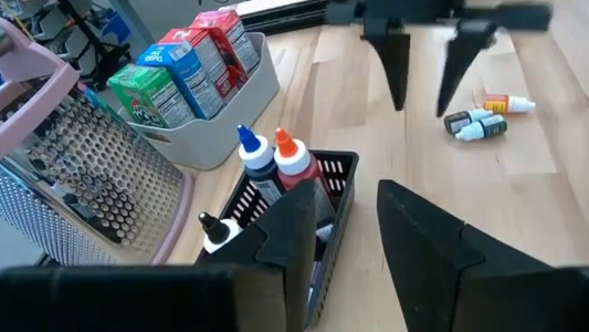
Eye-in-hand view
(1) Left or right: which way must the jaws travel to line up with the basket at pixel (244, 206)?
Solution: left
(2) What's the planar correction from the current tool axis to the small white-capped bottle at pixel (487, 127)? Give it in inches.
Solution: right by 6.3 and down by 2.3
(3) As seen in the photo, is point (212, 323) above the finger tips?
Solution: no
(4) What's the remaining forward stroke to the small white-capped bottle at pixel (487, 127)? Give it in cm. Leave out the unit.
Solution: 24.2
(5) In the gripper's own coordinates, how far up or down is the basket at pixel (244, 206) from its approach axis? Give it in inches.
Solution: down by 5.0
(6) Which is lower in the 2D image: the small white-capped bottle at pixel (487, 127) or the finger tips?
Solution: the finger tips
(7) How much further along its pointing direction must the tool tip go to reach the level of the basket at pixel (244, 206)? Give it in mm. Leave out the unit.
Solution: 208
